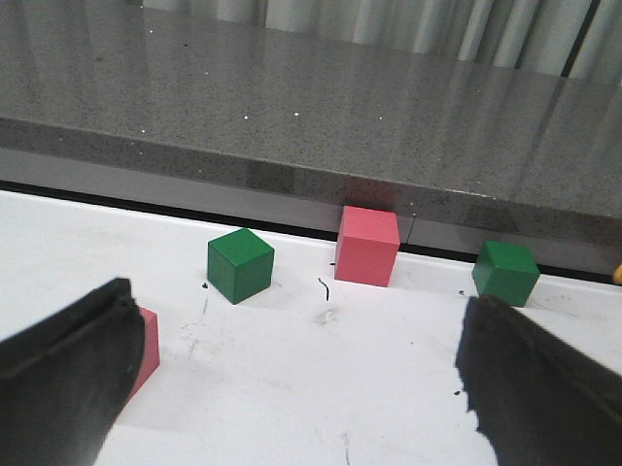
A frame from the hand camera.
Which side edge of the image does the pink cube @ (367, 243) manage to be nearer to than the green cube @ (240, 259), left or right?

right

Which way, right or left in the camera's view, would the green cube @ (240, 259) move if kicked on the side turned toward the pink cube @ (367, 243)?

left

